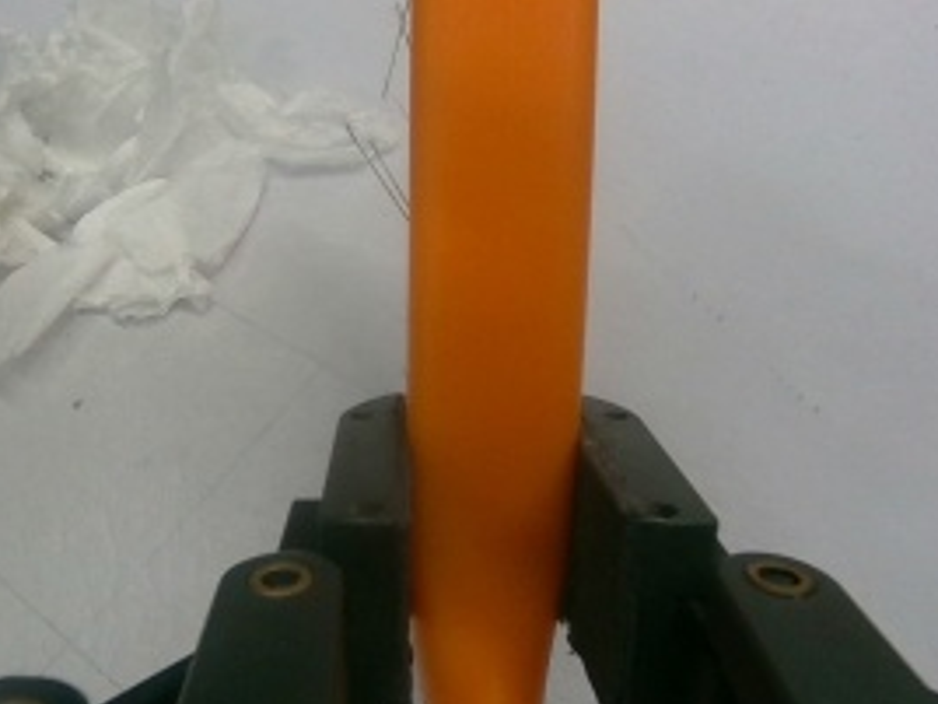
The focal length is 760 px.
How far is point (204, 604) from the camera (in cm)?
17.3
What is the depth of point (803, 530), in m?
0.170
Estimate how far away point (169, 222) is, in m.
0.243
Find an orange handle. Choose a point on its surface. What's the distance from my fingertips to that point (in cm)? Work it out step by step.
Where the fingertips would meet: at (475, 460), depth ≈ 11.2 cm
Orange handle: at (502, 47), depth ≈ 8.2 cm
Forward = object depth - fingertip depth = 8.2 - 11.2 = -3.0 cm
Right of the fingertips ≈ 0.1 cm
Down from the fingertips ≈ -4.6 cm
Distance = √(forward² + right² + down²) = √((-3.0)² + 0.1² + (-4.6)²) = 5.5 cm
